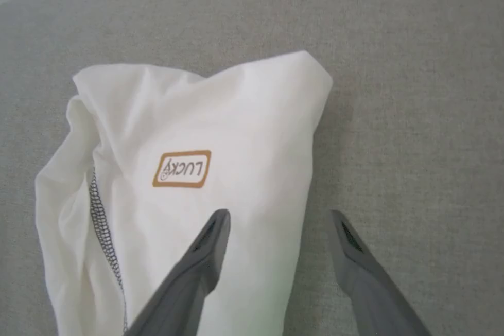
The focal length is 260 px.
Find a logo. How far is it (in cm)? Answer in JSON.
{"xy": [181, 169], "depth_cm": 15.0}
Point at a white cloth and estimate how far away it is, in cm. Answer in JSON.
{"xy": [239, 128], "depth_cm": 14.1}
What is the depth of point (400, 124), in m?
0.161
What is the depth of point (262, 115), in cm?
13.7
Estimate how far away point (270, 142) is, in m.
0.131
